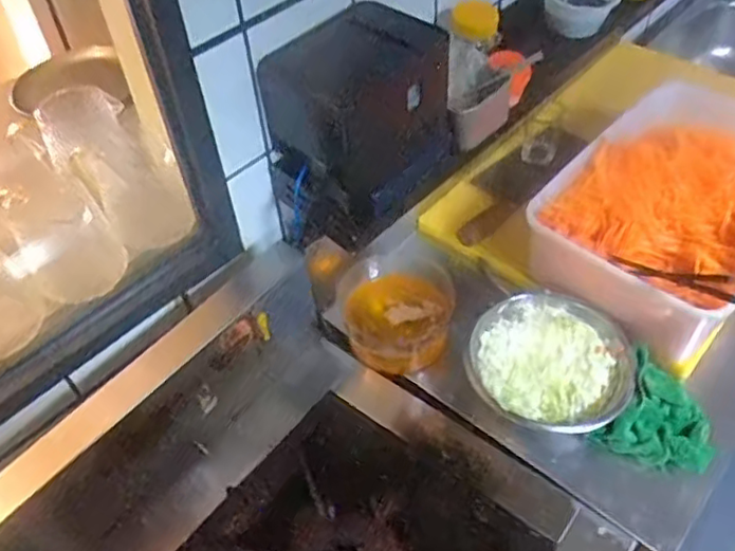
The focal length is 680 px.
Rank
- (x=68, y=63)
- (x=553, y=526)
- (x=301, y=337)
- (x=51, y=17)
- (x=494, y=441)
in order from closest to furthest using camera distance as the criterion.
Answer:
(x=553, y=526) < (x=494, y=441) < (x=301, y=337) < (x=68, y=63) < (x=51, y=17)

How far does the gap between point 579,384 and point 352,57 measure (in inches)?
16.82

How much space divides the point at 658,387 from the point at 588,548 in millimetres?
185

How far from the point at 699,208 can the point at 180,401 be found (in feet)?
2.159

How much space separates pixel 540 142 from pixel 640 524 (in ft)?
1.726

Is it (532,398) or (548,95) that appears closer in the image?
(532,398)

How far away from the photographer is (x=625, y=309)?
771 mm

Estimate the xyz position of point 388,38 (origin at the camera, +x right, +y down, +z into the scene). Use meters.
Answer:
(0.021, -0.236, 0.673)

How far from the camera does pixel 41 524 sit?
627 millimetres

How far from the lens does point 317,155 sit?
0.727 m

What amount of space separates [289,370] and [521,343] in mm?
294

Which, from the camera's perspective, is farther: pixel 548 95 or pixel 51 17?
pixel 51 17

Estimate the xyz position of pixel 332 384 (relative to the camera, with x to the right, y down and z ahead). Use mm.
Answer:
(-45, 140, 871)

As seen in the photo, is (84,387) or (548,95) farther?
(548,95)

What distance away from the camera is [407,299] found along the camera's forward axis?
0.822 m

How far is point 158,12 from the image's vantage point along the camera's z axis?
0.571 m

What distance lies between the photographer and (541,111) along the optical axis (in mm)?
926

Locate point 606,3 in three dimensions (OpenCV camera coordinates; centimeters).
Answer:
(33.4, -38.0, 94.5)

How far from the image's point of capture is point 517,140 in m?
0.972

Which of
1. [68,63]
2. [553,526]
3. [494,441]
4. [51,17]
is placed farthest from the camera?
[51,17]

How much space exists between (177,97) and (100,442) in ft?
1.130

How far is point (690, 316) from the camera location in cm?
69.9

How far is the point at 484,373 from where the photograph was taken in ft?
2.471
